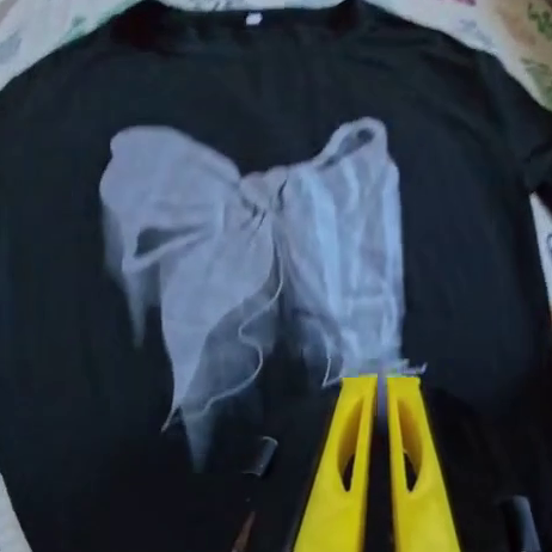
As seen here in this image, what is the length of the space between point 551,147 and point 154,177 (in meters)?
0.364

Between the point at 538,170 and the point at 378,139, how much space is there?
167 mm

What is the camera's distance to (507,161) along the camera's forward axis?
0.841 feet

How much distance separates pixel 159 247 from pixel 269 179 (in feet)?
0.270

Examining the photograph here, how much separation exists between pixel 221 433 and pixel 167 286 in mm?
95

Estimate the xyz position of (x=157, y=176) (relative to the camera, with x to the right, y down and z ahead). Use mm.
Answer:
(-81, -68, 226)

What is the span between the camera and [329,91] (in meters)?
0.253

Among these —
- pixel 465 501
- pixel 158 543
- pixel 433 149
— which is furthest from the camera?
pixel 433 149

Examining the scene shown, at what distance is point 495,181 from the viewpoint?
253mm

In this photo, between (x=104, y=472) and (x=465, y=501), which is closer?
(x=465, y=501)

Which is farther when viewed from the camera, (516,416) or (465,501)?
(516,416)

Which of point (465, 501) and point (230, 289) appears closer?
point (465, 501)

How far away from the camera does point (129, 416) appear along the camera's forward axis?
191 millimetres

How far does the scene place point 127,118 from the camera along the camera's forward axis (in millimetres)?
234

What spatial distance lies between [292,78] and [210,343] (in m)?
0.205

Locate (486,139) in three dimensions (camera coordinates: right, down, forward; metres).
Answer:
(0.177, -0.137, 0.261)

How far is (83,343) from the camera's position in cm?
19.9

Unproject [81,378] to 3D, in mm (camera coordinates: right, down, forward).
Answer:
(-125, 54, 194)

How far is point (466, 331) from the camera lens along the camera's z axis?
221mm

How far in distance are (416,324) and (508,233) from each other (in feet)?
0.412

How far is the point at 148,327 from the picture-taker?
8.04 inches

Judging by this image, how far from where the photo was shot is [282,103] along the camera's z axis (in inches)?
9.68

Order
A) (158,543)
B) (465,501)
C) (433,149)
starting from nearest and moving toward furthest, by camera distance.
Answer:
(465,501) → (158,543) → (433,149)
